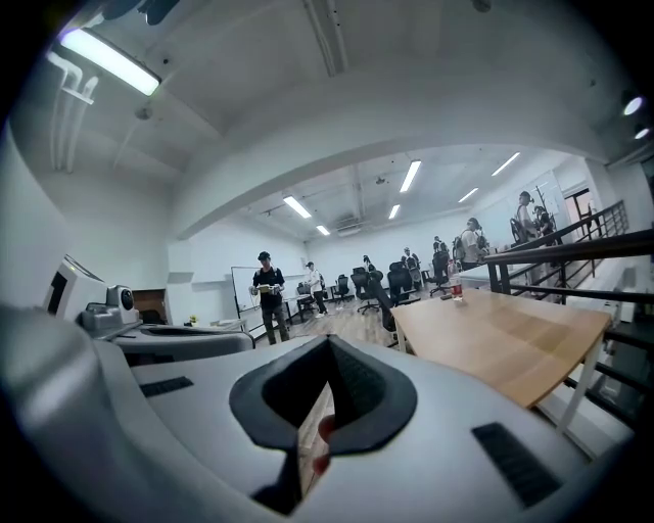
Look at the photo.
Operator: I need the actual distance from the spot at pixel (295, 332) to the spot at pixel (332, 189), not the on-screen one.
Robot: 152.3 inches
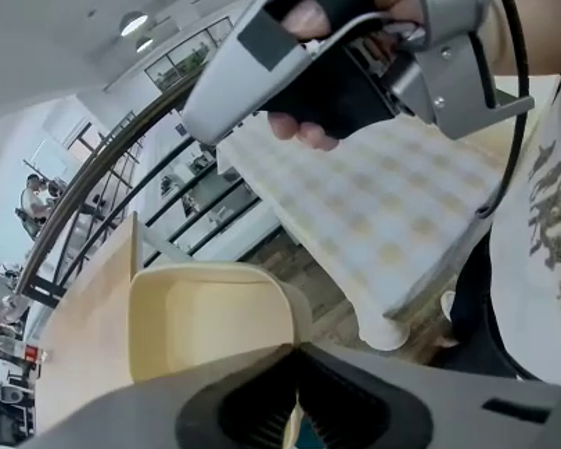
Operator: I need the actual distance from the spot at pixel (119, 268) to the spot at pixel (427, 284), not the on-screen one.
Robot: 35.8 inches
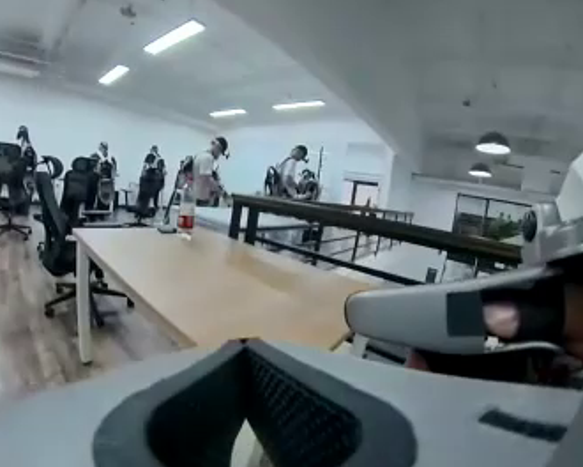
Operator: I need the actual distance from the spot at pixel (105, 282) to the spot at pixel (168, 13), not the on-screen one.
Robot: 156.2 inches
